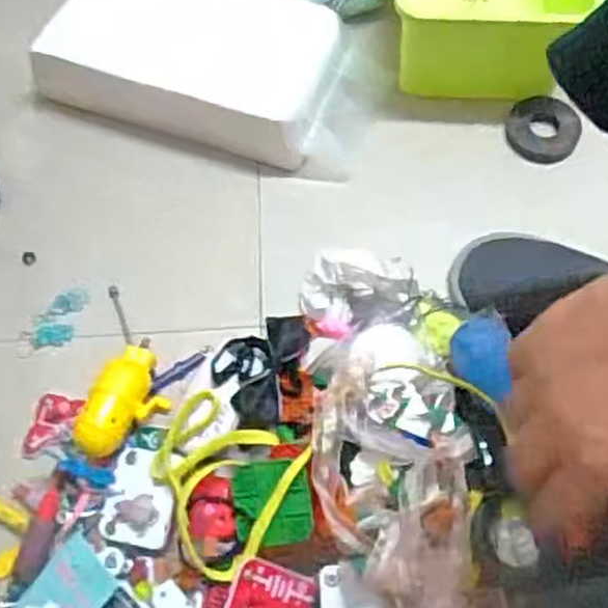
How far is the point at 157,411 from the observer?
0.690m

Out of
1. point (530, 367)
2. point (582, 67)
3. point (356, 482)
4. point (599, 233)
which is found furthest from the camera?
point (599, 233)

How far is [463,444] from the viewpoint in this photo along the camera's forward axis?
606 mm

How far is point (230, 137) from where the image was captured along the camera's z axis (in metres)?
0.781

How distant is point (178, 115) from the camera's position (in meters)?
0.778

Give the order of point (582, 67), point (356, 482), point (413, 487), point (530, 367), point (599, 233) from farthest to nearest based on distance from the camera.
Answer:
point (599, 233) → point (356, 482) → point (413, 487) → point (582, 67) → point (530, 367)

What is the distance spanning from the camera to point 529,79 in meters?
0.770

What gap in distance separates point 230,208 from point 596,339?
1.841ft

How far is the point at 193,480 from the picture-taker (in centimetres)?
62.0

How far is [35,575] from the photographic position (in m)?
0.636

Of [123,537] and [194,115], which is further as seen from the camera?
[194,115]

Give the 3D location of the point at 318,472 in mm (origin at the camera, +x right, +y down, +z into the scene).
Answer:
(10, 126, 594)

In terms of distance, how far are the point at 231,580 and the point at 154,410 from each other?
16.4 centimetres

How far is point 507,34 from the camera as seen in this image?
0.720 m

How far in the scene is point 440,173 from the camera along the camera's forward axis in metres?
0.799

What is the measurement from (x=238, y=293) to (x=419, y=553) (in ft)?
1.176

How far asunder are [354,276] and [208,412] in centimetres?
17.8

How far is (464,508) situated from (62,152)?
0.579 metres

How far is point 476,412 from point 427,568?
134mm

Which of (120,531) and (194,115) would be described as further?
(194,115)

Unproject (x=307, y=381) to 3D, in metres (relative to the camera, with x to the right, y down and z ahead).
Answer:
(0.003, 0.064, 0.663)

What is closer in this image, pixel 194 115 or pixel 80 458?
pixel 80 458

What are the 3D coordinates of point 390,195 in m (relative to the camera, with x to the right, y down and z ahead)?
(0.093, -0.119, 0.793)
